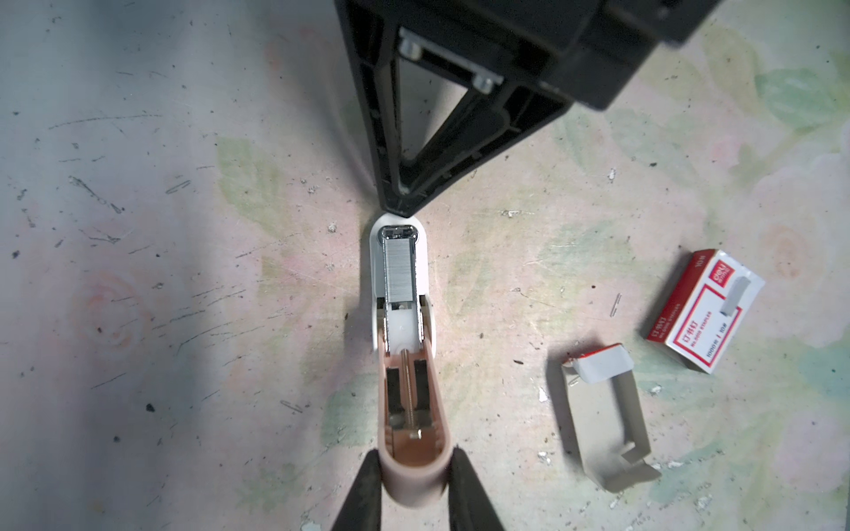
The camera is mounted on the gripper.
At a 2.2 centimeters opening, is the little tray near (602, 413) too wide for the gripper fingers? Return a boolean. Answer: true
which way does the red-and-white box near (703, 307) need to move to get to the staples? left or right? Answer: left
Which is it in the photo: is the stapler to the left or to the right of the little tray near (602, 413)? Answer: left
If the stapler were slid to the little tray near (602, 413), which way would it move in the image, down or up? Answer: down
